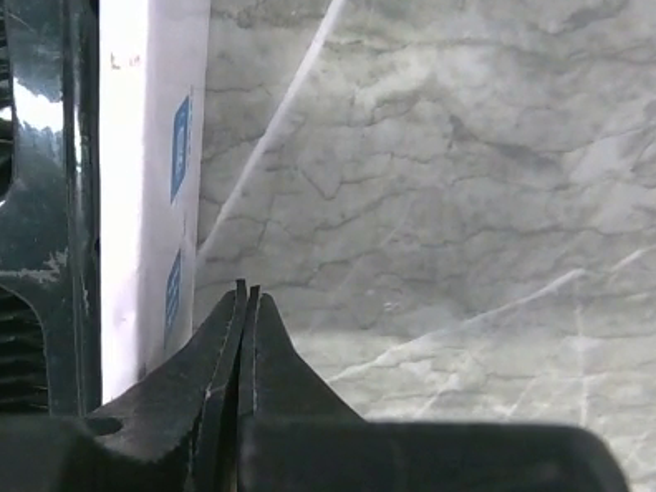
What's the range from the camera to point <310, 302> in mm? Reply in plain English. 165mm from the camera.
Measure the straight-line distance from point <636, 423> to point <544, 105>. [mm] Reply in plain English. 100mm or so.
Camera distance of point <216, 277> in mm? Reply in plain English. Depth: 160mm.
Could you estimate how far point <255, 229> is from the camera in mm? Reply in plain English. 154mm or so.
